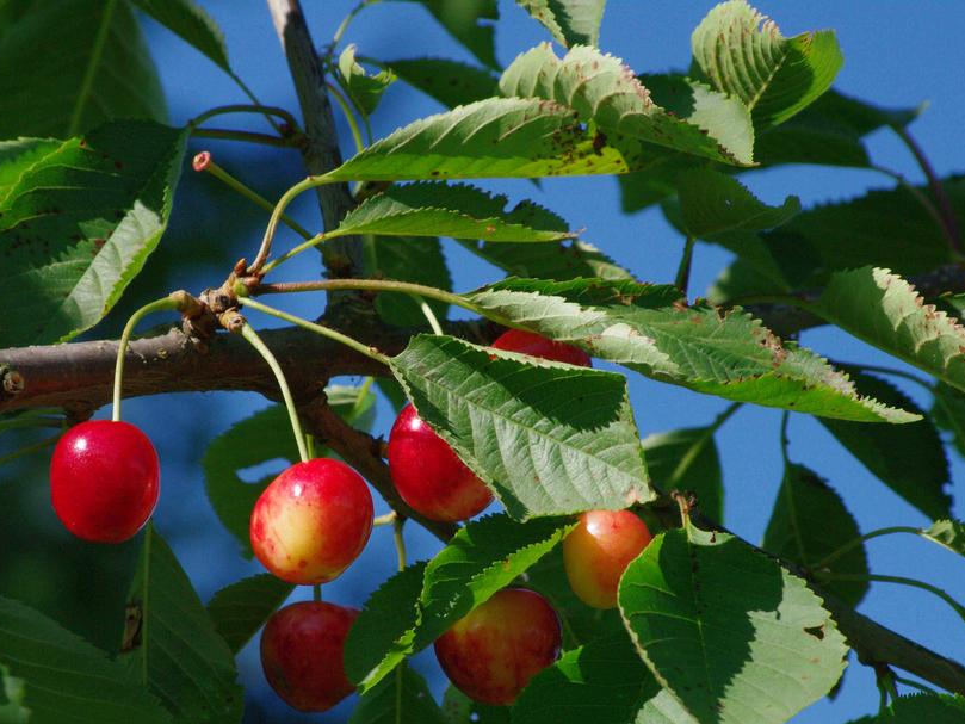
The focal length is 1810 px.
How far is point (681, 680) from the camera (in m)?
0.26
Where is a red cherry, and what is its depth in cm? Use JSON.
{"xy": [104, 480], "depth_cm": 29.9}
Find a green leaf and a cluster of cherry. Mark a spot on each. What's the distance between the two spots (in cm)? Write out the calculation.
Green leaf: pixel (682, 345), depth ≈ 28.4 cm
Cluster of cherry: pixel (338, 536), depth ≈ 30.1 cm
Difference in the image plane ≈ 6.3 cm
Depth difference = 30.1 - 28.4 = 1.7 cm
Total distance = √(difference in the image plane² + depth difference²) = √(6.3² + 1.7²) = 6.5 cm
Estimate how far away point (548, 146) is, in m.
0.30
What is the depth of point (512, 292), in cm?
29.6
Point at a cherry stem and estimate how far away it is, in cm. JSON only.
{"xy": [316, 328], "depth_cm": 29.9}
